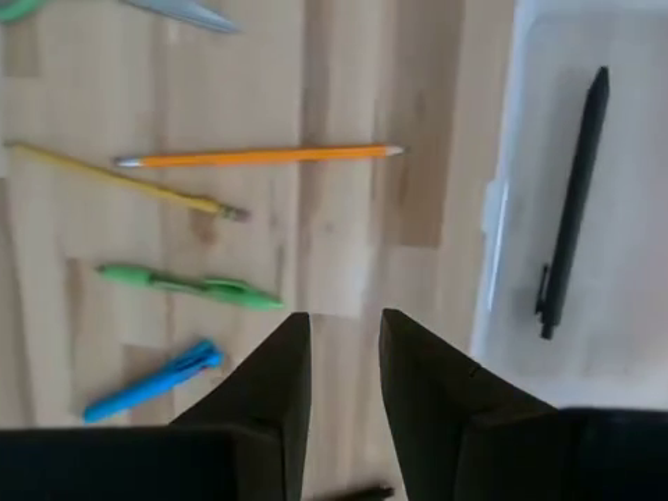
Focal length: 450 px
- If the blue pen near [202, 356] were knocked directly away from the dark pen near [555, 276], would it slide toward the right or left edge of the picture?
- Left.
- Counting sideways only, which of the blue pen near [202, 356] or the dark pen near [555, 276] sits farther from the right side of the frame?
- The blue pen.
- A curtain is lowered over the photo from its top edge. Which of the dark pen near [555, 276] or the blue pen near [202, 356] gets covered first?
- The dark pen.
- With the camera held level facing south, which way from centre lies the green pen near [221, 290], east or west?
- East.
